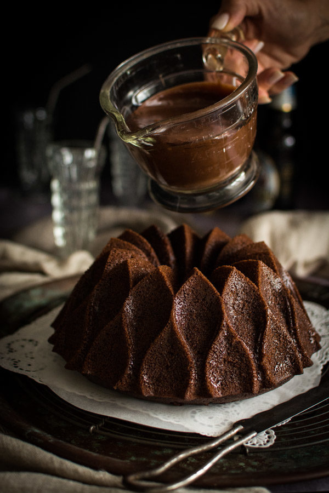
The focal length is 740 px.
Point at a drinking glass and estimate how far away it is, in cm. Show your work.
Position in the image: (75, 193)
Opposite edges: (72, 252), (75, 142)
Size in pixels = √((75 - 72)² + (252 - 142)²) = 110 px
Physical size ≈ 14.3 cm
Depth = focal length · physical size / size in pixels = 740 · 14.3 / 110 = 96.2 cm
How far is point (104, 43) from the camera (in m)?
1.252
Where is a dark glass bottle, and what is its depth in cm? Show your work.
Position in the image: (283, 144)
Opposite edges: (282, 92), (285, 208)
Size in pixels = √((285 - 282)² + (208 - 92)²) = 116 px
Physical size ≈ 16.5 cm
Depth = focal length · physical size / size in pixels = 740 · 16.5 / 116 = 105.3 cm
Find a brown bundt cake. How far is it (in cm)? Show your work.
Position in the image: (185, 319)
Opposite edges: (58, 314), (310, 323)
Size in pixels = √((310 - 58)² + (323 - 314)²) = 252 px
Physical size ≈ 19.7 cm
Depth = focal length · physical size / size in pixels = 740 · 19.7 / 252 = 57.8 cm
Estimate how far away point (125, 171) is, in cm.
116.1
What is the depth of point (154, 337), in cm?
56.2
